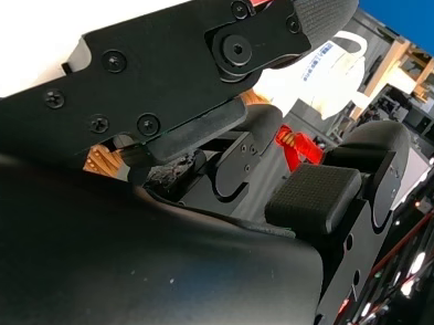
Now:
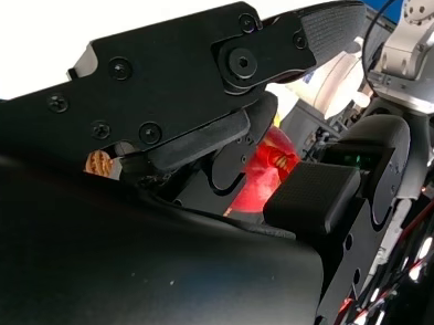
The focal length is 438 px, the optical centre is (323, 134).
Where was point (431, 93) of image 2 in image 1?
moved
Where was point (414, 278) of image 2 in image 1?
[406, 293]
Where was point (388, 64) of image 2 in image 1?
moved
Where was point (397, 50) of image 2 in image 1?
moved
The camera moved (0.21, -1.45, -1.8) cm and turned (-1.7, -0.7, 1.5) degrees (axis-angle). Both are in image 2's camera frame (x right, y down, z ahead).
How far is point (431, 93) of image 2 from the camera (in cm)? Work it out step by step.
In image 1: it moved, so can't triangulate
Depth by eye ≈ 37.2 cm
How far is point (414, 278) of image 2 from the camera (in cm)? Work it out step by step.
In image 1: (406, 293)
Lens distortion: small
Corrected for the turn = (406, 293) rotated by (1.7, 0.7, -1.5) degrees = (415, 277)
Shift in x = 415 - 414 = 1 px, too small to triangulate
Depth by eye ≈ 490.7 cm
